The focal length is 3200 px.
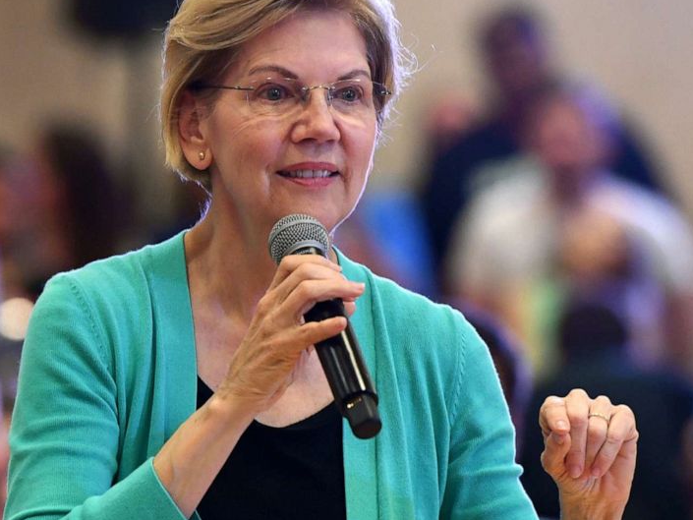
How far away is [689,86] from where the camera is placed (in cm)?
1626

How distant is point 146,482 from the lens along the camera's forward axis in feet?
11.5

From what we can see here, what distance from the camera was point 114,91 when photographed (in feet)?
55.4

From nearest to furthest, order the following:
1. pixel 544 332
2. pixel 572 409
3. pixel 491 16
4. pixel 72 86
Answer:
pixel 572 409 < pixel 544 332 < pixel 491 16 < pixel 72 86

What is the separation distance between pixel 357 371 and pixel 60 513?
43 cm

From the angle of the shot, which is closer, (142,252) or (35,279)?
(142,252)

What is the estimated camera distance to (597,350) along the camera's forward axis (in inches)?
360

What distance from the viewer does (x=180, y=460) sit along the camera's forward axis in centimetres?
349

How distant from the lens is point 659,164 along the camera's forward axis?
14365mm

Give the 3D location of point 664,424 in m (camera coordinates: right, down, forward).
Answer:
(0.88, 0.45, 8.87)

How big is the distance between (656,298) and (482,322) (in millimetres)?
4607

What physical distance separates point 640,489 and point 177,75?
497 cm

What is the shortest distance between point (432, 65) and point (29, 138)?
6.89ft

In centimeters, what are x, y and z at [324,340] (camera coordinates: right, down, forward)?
(-2, 9, 342)

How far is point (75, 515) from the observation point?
352cm

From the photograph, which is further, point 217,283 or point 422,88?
point 422,88

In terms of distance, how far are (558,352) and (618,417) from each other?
5.65 metres

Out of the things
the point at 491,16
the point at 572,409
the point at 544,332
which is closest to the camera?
the point at 572,409

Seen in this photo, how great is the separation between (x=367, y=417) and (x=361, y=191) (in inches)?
29.9

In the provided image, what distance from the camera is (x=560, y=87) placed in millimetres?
12650

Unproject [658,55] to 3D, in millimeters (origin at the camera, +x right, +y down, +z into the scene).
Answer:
(1597, -1048, 16436)

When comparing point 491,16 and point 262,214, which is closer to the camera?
point 262,214

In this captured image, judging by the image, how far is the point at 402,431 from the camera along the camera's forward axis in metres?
3.99
